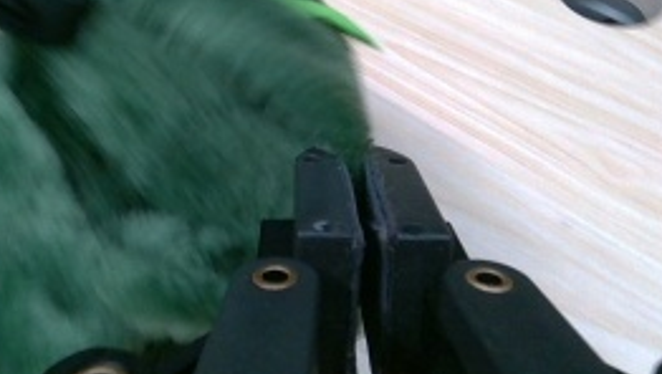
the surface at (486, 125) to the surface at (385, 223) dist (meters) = 0.154
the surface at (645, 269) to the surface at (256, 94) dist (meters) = 0.148
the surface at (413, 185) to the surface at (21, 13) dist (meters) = 0.130
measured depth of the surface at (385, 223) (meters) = 0.080
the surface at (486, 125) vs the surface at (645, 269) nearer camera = surface at (645, 269)
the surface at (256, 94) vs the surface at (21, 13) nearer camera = surface at (256, 94)
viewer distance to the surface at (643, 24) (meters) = 0.258
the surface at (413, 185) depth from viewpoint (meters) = 0.089
